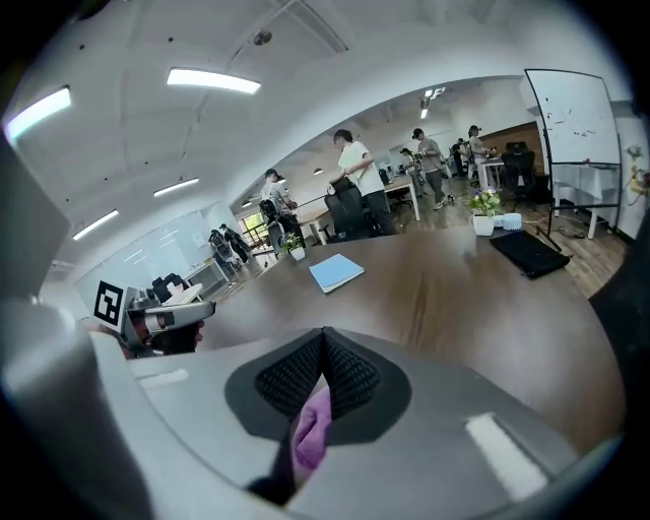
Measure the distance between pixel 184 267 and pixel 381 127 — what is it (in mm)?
7209

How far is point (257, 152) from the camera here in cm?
324.0

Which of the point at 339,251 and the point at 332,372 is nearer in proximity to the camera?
the point at 332,372

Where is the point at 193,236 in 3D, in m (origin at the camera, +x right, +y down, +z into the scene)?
(-4.071, -0.543, 3.895)

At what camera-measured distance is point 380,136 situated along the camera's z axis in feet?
13.012

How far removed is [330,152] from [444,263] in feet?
15.776

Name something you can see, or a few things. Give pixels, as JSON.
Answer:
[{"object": "cloth", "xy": [310, 437]}]

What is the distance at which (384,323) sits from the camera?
0.287 metres

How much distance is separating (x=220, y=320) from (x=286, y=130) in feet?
11.700

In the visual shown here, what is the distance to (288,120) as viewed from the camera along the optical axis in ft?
8.214

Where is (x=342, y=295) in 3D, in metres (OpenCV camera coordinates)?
(0.051, 0.118, 0.428)

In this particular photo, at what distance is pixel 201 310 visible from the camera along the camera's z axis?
0.178 m

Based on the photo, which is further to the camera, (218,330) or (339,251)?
(339,251)

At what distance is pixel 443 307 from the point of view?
0.254 m

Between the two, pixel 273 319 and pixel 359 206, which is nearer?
pixel 273 319

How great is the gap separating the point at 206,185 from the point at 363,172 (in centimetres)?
546.9

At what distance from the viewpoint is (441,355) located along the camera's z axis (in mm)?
180

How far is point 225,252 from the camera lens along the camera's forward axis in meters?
4.245
